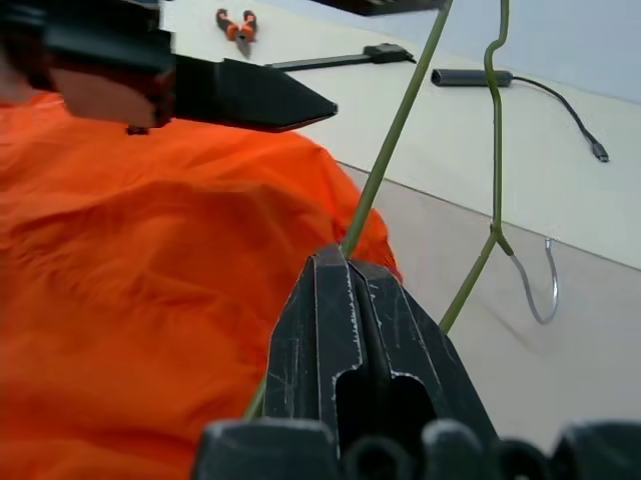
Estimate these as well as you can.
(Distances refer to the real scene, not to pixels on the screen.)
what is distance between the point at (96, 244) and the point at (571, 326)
0.281 m

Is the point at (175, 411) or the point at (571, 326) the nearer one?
The point at (175, 411)

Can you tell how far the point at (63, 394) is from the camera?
0.155 m

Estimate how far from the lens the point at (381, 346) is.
0.065 m

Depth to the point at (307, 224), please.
0.231 m

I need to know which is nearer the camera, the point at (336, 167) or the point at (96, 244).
The point at (96, 244)

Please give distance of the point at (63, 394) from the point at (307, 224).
0.141 m

